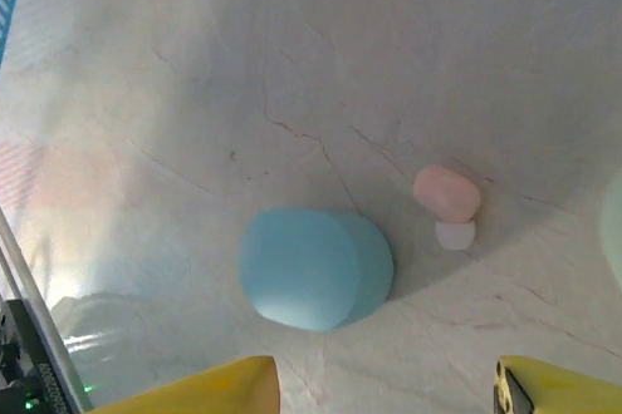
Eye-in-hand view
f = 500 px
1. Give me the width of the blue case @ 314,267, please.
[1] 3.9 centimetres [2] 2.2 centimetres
1
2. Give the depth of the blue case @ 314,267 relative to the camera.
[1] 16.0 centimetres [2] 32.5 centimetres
1
